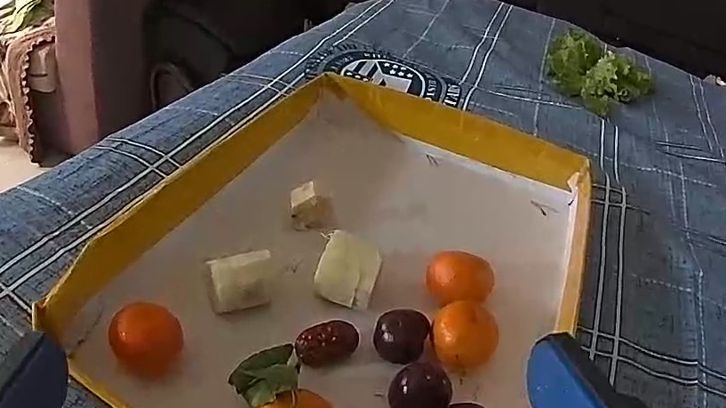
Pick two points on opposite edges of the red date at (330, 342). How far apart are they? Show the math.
Physical size ≈ 3.1 cm
Edge pixels: (297, 353), (358, 333)
Size in pixels = √((358 - 297)² + (353 - 333)²) = 64 px
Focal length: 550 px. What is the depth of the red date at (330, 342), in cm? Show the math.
Distance from the camera = focal length × physical size / size in pixels = 550 × 3.1 / 64 = 26.6 cm
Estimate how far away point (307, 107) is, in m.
0.434
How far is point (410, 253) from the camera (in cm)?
32.9
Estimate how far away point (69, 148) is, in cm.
162.8
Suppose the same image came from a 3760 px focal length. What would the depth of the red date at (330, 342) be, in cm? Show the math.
Distance from the camera = focal length × physical size / size in pixels = 3760 × 3.1 / 64 = 182.1 cm
